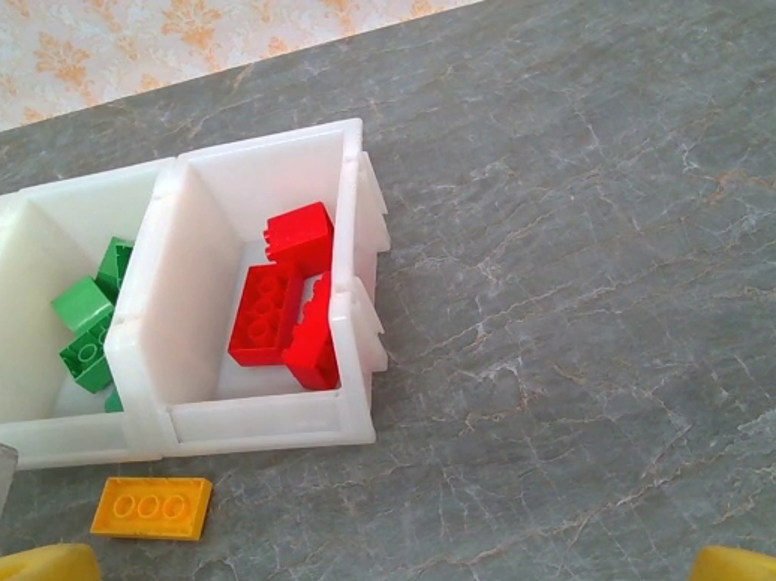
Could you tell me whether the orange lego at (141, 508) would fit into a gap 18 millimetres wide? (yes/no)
no
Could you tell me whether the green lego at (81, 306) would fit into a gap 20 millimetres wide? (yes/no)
no
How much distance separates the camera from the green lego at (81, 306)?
388 millimetres
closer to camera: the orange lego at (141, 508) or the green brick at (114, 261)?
the orange lego
